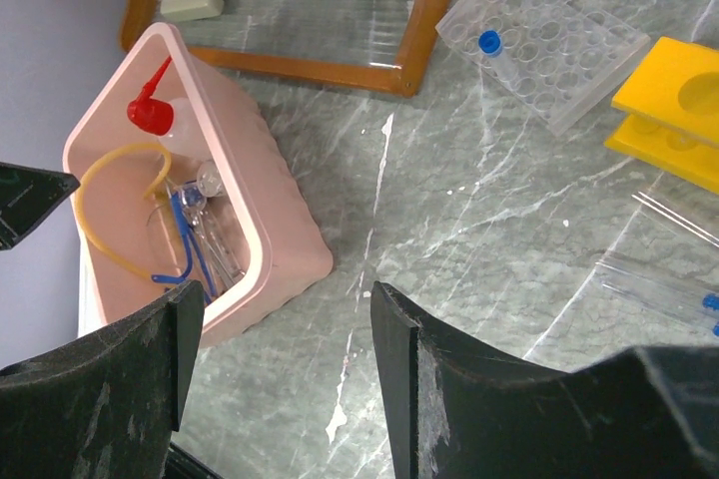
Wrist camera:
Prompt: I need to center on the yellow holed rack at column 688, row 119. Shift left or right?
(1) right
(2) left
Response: 1

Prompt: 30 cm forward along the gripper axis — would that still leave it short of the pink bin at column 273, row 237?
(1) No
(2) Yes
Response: 1

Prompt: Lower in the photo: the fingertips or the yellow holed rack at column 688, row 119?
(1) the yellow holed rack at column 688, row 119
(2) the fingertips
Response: 2

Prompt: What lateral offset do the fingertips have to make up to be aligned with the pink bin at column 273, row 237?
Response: 1.9 cm left

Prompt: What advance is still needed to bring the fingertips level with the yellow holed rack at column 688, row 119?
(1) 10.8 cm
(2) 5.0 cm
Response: 1

